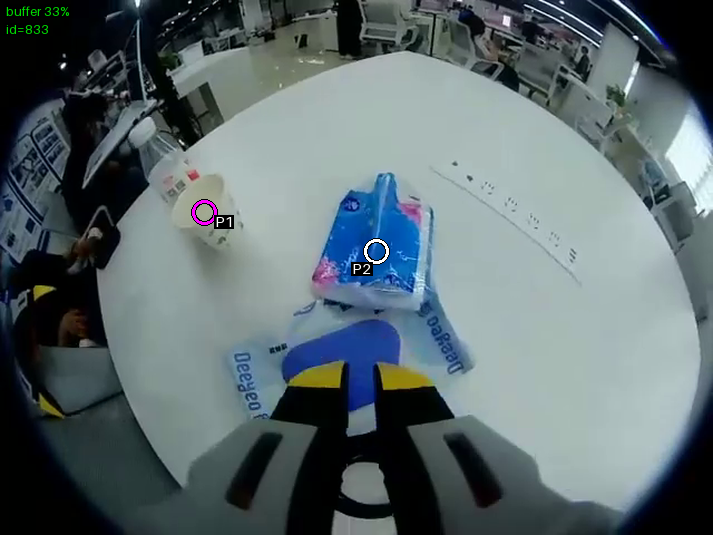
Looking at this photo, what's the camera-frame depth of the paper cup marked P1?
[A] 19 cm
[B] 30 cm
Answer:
[A]
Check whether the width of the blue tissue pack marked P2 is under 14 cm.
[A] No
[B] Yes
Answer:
[B]
